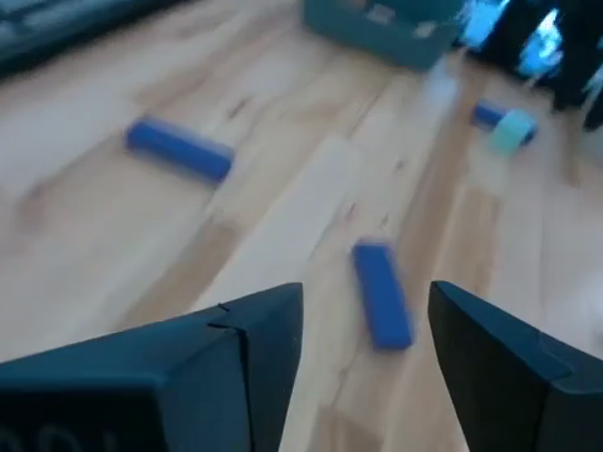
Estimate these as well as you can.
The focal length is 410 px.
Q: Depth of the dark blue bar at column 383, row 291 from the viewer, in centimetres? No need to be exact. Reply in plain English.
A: From the viewpoint of this photo, the dark blue bar at column 383, row 291 is 26 centimetres away.
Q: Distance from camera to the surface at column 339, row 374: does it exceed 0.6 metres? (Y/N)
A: N
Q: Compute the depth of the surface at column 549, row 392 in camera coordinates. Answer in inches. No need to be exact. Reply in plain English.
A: From where the picture was taken, the surface at column 549, row 392 is about 2 inches away.
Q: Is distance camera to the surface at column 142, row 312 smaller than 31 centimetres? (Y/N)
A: Y
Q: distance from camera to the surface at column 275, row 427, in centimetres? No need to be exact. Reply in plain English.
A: Looking through the camera, the surface at column 275, row 427 is about 8 centimetres away.
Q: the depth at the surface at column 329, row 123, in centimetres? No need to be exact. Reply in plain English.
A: Looking through the camera, the surface at column 329, row 123 is about 39 centimetres away.
